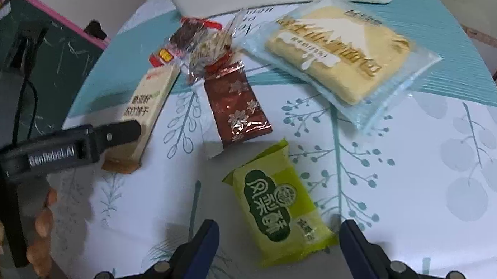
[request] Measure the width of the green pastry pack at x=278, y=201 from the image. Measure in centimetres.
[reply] Roughly 4.0 cm.
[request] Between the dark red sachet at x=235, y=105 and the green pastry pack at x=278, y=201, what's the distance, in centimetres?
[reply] 8.3 cm or so.
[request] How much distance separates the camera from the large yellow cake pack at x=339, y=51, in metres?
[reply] Roughly 0.141 m from the viewpoint.
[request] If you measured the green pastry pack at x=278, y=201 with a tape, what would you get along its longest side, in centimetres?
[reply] Maybe 6.7 cm.
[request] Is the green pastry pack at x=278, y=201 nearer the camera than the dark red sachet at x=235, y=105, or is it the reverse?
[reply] The closer one is the green pastry pack.
